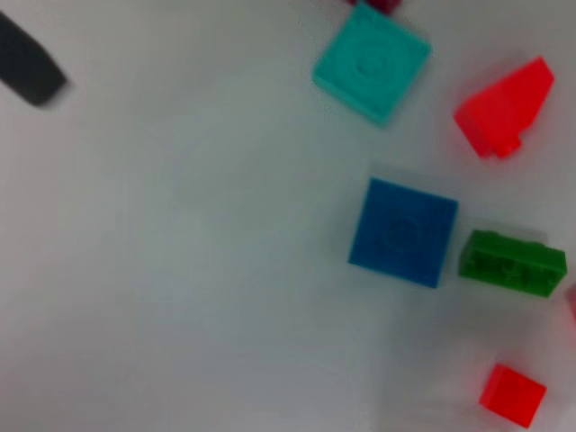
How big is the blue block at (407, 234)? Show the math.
Real size ≈ 3.1 cm
Opposite edges: (360, 221), (447, 245)
Apparent size = √((447 − 360)² + (245 − 221)²) = 90 px
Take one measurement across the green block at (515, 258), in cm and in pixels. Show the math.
Real size ≈ 1.7 cm
Opposite edges: (508, 287), (520, 241)
Apparent size = √((520 − 508)² + (287 − 241)²) = 48 px
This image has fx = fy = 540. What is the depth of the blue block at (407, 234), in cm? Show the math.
Depth = focal length × real size ÷ apparent size = 540 × 3.1 ÷ 90 = 18.6 cm
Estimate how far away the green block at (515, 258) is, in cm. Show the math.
Depth = focal length × real size ÷ apparent size = 540 × 1.7 ÷ 48 = 19.1 cm
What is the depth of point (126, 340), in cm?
20.1
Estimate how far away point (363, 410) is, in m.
0.194
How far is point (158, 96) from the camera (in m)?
0.210
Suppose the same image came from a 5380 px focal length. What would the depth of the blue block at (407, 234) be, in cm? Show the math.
Depth = focal length × real size ÷ apparent size = 5380 × 3.1 ÷ 90 = 185.3 cm
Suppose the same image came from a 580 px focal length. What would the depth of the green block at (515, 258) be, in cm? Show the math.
Depth = focal length × real size ÷ apparent size = 580 × 1.7 ÷ 48 = 20.5 cm
